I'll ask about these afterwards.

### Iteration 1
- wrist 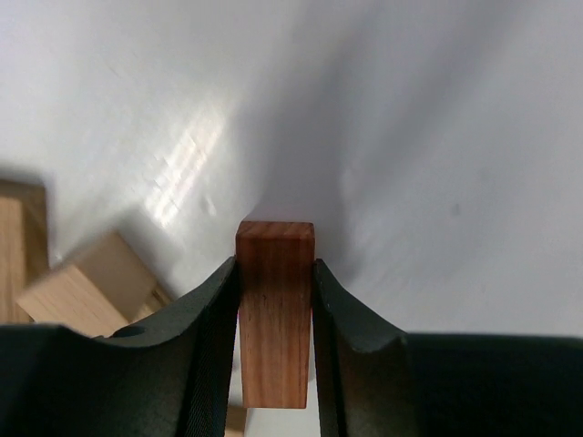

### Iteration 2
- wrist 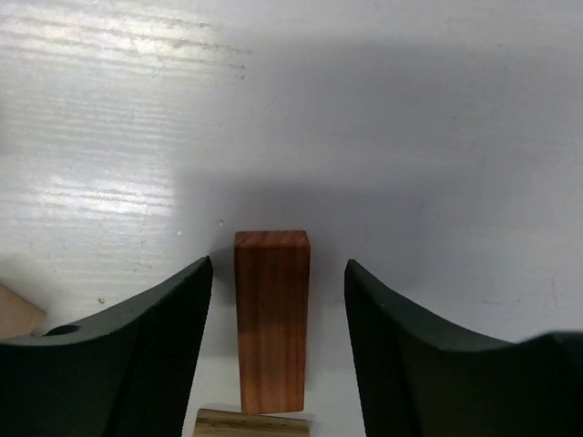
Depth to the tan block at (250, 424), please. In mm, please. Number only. 180
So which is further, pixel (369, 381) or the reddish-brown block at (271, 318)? reddish-brown block at (271, 318)
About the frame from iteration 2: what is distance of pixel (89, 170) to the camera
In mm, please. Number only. 132
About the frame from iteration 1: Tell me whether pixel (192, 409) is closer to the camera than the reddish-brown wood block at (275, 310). yes
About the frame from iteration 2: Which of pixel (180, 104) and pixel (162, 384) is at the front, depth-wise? pixel (162, 384)
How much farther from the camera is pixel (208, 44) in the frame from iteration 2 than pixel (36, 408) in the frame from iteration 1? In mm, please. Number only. 87
